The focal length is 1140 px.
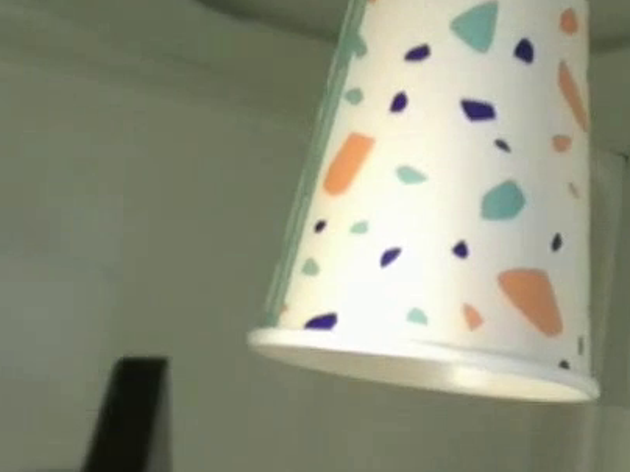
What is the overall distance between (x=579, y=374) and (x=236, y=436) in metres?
0.22

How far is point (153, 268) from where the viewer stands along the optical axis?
1.509 ft

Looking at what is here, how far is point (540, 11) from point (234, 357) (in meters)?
0.23

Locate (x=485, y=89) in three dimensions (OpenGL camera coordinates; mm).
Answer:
(40, 34, -272)

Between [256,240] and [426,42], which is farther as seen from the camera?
[256,240]

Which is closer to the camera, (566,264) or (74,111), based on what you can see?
(566,264)

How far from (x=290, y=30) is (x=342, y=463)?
0.598 ft

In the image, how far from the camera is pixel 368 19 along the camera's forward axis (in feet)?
0.96

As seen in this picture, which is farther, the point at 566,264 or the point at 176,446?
the point at 176,446

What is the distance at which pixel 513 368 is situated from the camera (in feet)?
0.83

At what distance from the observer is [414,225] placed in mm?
262

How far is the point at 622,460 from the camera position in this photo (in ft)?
1.47

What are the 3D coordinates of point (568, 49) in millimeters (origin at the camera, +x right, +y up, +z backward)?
(62, 46, -287)

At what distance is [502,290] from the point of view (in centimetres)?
25.8

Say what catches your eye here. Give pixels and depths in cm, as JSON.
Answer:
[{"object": "cavity wall", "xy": [30, 239], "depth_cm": 44.7}, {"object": "terrazzo-patterned paper cup", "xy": [451, 159], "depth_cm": 26.5}, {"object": "microwave", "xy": [123, 239], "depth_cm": 45.8}]

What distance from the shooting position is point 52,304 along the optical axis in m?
0.45

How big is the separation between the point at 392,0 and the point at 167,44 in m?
0.14

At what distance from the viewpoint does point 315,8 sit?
1.197ft
